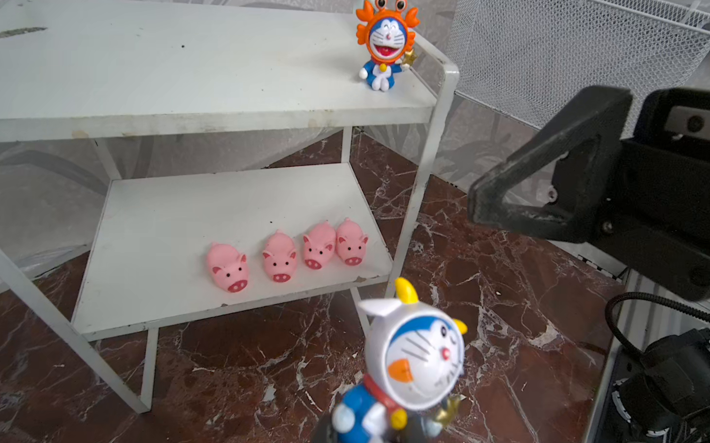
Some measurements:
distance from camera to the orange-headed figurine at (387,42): 0.220 m.
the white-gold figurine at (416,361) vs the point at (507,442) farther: The point at (507,442).
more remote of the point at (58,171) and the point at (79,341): The point at (58,171).
